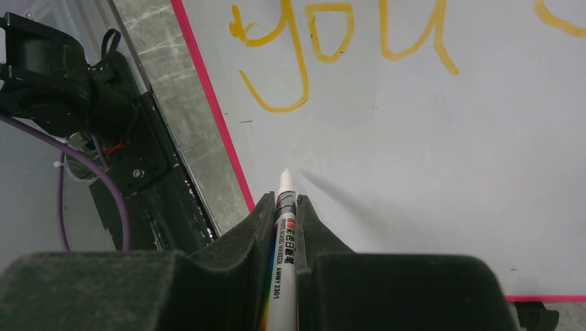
how far the point at (164, 73) from the point at (171, 191)
Measure in cm. Use a full sentence. In the real scene, the point at (164, 73) and the point at (171, 191) are separated by 15.9 cm, point to point.
Along the viewing direction, how far away is the point at (460, 208)? Measure in cm. Use a full sentence. In this image, the depth of the point at (460, 208) is roughly 20.8 cm.
How much farther away does the point at (164, 73) sit than the point at (388, 175)? Measure in cm. Use a full sentence. From the viewpoint, the point at (164, 73) is farther than the point at (388, 175) by approximately 19.0 cm.
Based on this photo, what's the distance between the point at (92, 249) and the point at (488, 149)? Measure in cm. Use a full sentence. In the real scene, the point at (92, 249) and the point at (488, 149) are separated by 43.1 cm, point to point.
Next, the distance between the point at (388, 175) and the point at (316, 231). Measure in cm. Use a full sentence. The straight-line distance between the point at (388, 175) and the point at (316, 231) is 12.1 cm.
Depth of the point at (92, 249) from the viewer? Measure in cm. Use a full sentence. The z-distance from the camera to the point at (92, 249) is 36.7 cm.
